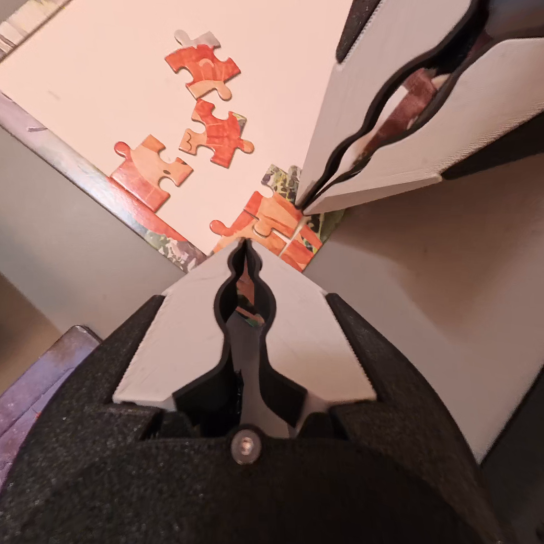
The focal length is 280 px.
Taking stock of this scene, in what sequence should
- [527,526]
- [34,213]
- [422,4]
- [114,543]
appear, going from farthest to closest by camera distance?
1. [527,526]
2. [34,213]
3. [422,4]
4. [114,543]

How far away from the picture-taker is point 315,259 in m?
0.167

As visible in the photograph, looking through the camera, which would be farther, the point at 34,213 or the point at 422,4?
the point at 34,213

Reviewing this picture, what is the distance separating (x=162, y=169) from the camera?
0.498 ft

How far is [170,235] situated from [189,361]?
0.097m

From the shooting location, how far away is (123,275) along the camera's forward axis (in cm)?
14.4

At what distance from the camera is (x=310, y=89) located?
6.89 inches

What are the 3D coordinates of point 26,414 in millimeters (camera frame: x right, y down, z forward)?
(-120, 69, 126)

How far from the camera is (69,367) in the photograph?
13.1 cm

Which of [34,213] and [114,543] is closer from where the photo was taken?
[114,543]

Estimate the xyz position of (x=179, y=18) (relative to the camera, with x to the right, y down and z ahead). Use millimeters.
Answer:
(-57, -154, 161)

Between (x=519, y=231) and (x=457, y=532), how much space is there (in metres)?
0.214

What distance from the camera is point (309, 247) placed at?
0.547 feet

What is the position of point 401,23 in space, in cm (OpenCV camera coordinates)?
(4.1, -8.0, 9.2)

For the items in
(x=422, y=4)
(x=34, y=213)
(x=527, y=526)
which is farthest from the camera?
(x=527, y=526)

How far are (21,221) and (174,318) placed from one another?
0.399ft

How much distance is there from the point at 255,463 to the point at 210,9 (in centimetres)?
23.1

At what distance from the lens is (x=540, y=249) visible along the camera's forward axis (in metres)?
0.200

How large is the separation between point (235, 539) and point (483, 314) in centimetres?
20.0

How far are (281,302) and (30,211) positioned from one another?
14.5 centimetres

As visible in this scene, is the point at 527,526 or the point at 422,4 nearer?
the point at 422,4

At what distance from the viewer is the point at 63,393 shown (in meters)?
0.061

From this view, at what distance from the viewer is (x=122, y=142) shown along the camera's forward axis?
14.8cm
